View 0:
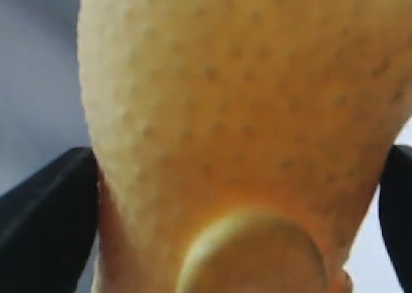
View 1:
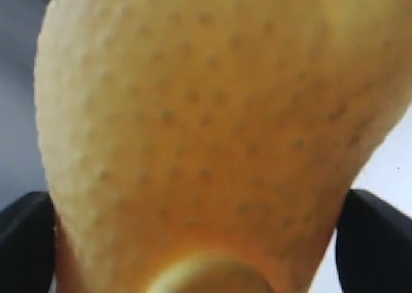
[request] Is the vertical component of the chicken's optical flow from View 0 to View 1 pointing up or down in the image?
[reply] down
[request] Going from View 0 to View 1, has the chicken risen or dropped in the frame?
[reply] dropped
